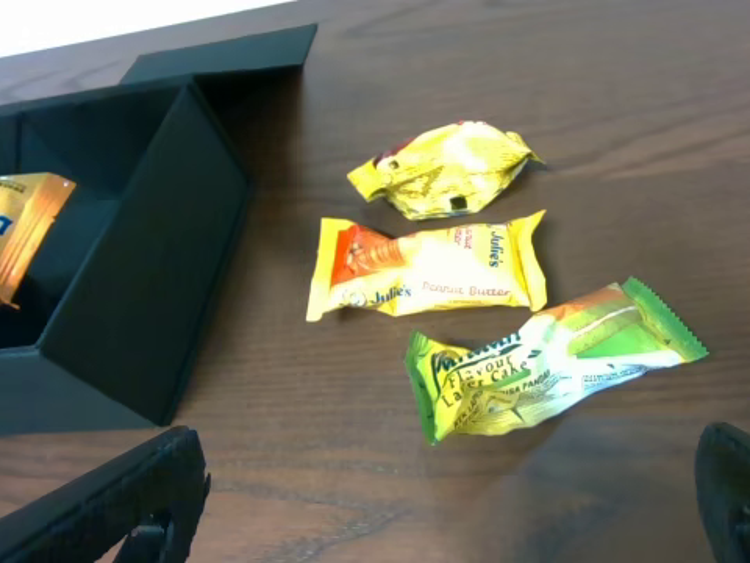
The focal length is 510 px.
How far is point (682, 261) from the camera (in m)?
0.252
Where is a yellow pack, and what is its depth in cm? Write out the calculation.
Position in the image: (449, 171)
Edge pixels: (391, 201), (519, 137)
Size in the image = sqrt((519 - 391)**2 + (201 - 137)**2) = 143 px
Physical size ~ 8.3 cm
Depth = focal length * physical size / size in the image = 510 * 8.3 / 143 = 29.6 cm
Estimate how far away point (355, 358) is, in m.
0.250
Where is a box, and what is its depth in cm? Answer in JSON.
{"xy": [66, 365], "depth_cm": 19.5}
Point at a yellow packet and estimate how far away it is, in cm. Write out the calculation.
Position in the image: (458, 266)
Edge pixels: (316, 269), (536, 261)
Size in the image = sqrt((536 - 316)**2 + (269 - 261)**2) = 220 px
Physical size ~ 11.3 cm
Depth = focal length * physical size / size in the image = 510 * 11.3 / 220 = 26.2 cm
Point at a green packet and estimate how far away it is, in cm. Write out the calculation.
Position in the image: (594, 341)
Edge pixels: (544, 310), (568, 405)
Size in the image = sqrt((568 - 544)**2 + (405 - 310)**2) = 98 px
Physical size ~ 4.2 cm
Depth = focal length * physical size / size in the image = 510 * 4.2 / 98 = 21.9 cm
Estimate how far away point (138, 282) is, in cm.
23.5
